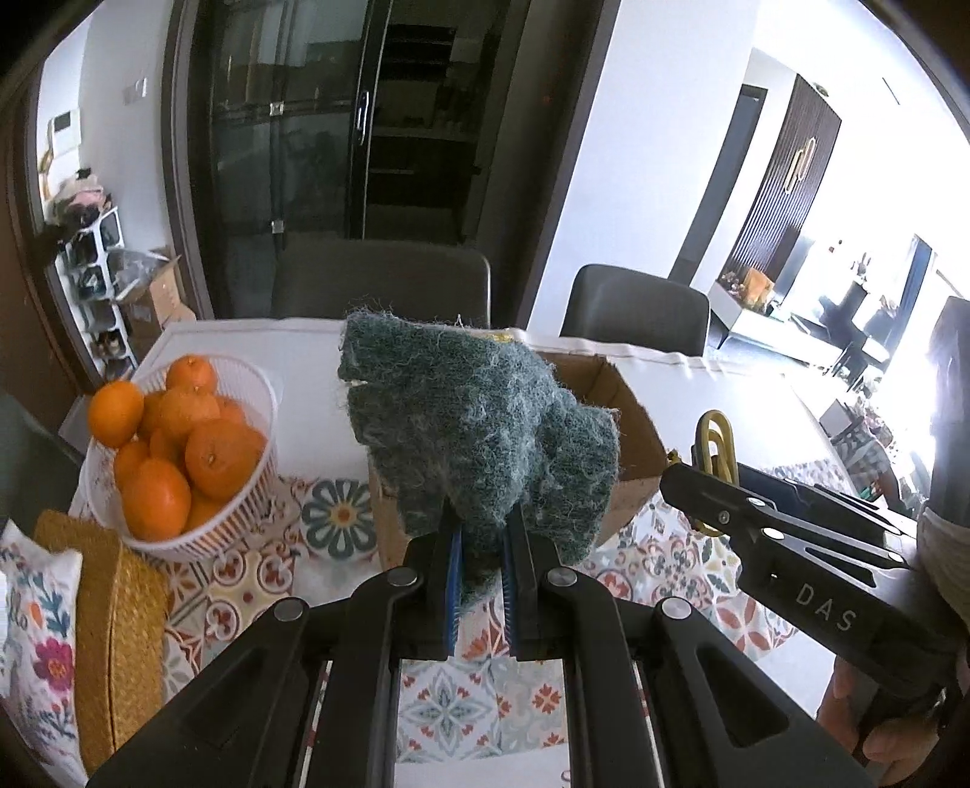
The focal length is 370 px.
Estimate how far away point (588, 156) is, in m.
1.053
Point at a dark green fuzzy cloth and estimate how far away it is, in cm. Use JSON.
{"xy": [466, 417], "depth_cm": 9.9}
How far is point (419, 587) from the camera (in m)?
0.075
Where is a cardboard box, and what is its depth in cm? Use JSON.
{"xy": [591, 379], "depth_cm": 37.5}
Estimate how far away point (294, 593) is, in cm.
29.0
